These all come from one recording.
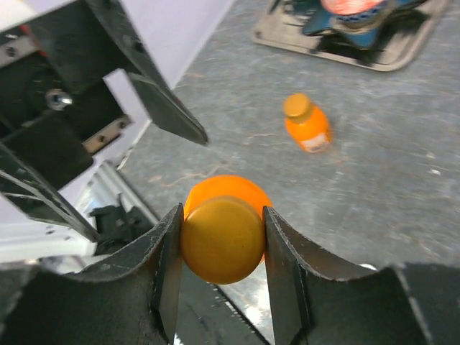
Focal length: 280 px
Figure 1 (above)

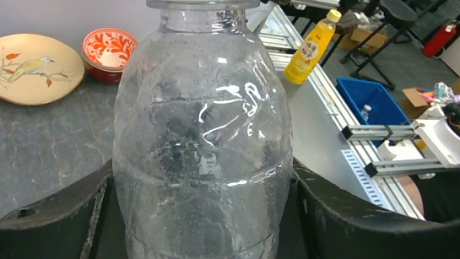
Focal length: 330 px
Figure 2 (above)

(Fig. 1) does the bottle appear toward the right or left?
Right.

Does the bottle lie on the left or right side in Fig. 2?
Right.

